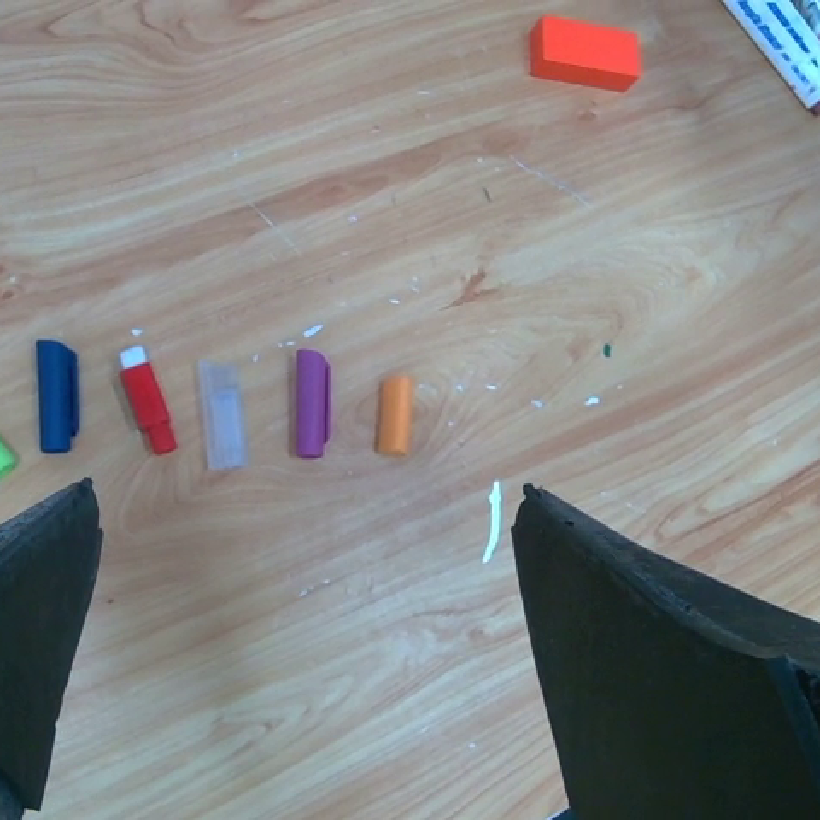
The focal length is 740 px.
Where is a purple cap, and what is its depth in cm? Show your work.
Position in the image: (315, 371)
Endpoints: (312, 351), (312, 456)
Span in pixels = 456 − 351 = 105 px
Real span ≈ 4.1 cm
Distance = focal length × real span ÷ span in pixels = 740 × 4.1 ÷ 105 = 28.9 cm
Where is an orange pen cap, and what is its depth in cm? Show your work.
Position in the image: (395, 397)
Endpoints: (392, 455), (398, 377)
Span in pixels = √((398 − 392)² + (455 − 377)²) = 78 px
Real span ≈ 3.1 cm
Distance = focal length × real span ÷ span in pixels = 740 × 3.1 ÷ 78 = 29.4 cm
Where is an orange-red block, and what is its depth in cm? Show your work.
Position in the image: (581, 52)
Endpoints: (530, 44), (639, 63)
Span in pixels = √((639 − 530)² + (63 − 44)²) = 111 px
Real span ≈ 5.4 cm
Distance = focal length × real span ÷ span in pixels = 740 × 5.4 ÷ 111 = 36.0 cm
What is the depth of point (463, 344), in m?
0.315
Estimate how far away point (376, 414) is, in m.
0.301
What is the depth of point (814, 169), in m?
0.371
